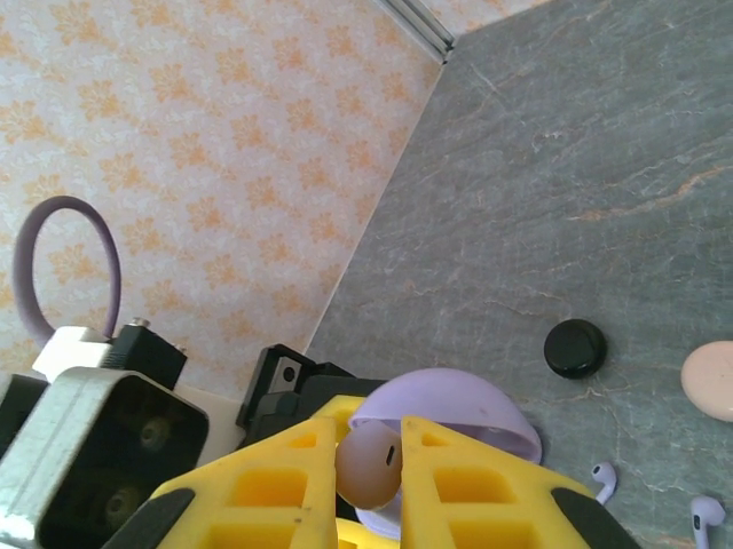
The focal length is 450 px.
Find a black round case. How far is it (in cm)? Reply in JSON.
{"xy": [573, 348], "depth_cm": 35.4}
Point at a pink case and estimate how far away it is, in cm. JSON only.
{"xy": [710, 382], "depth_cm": 27.5}
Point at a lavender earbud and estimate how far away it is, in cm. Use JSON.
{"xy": [606, 475], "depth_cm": 31.0}
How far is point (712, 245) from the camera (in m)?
0.324
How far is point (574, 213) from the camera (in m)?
0.430
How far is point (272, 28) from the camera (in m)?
0.686
